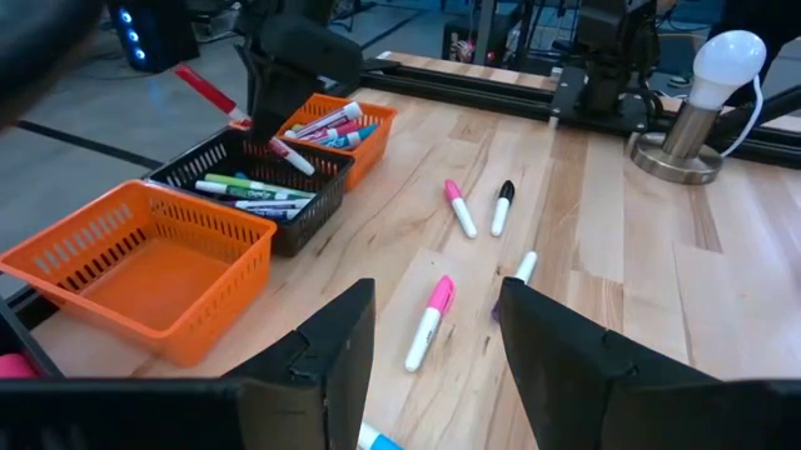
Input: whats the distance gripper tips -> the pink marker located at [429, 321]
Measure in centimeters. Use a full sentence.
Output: The gap from the gripper tips to the pink marker located at [429, 321] is around 19.1 cm.
